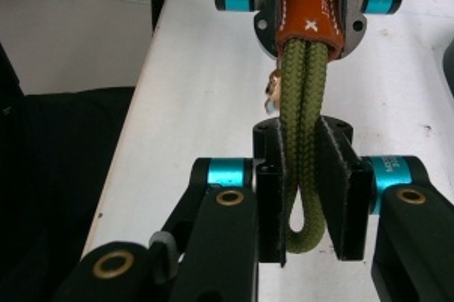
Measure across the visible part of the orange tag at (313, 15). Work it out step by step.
Actual size: about 1.8 cm
Opposite edges: (282, 13), (337, 18)
Apparent size = sqrt((337 - 282)^2 + (18 - 13)^2) = 55 px
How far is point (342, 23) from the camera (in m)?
0.106
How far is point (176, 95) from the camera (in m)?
0.284
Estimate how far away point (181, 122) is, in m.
0.269
